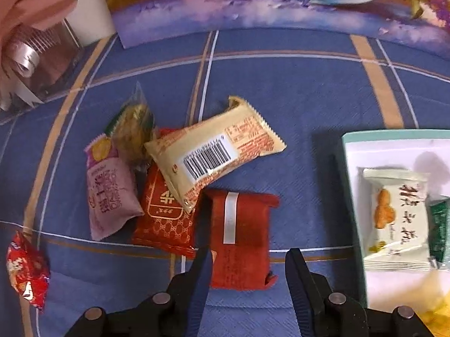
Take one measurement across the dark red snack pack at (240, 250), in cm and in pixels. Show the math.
True size ≈ 7.0 cm
Edges: (239, 289), (242, 192)
Size in the image = √((242 − 239)² + (289 − 192)²) = 97 px
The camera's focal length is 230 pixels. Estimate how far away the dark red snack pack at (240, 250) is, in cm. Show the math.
Depth = focal length × true size ÷ size in the image = 230 × 7.0 ÷ 97 = 16.6 cm
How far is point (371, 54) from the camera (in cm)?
24.6
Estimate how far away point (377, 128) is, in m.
0.207
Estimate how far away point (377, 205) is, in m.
0.163
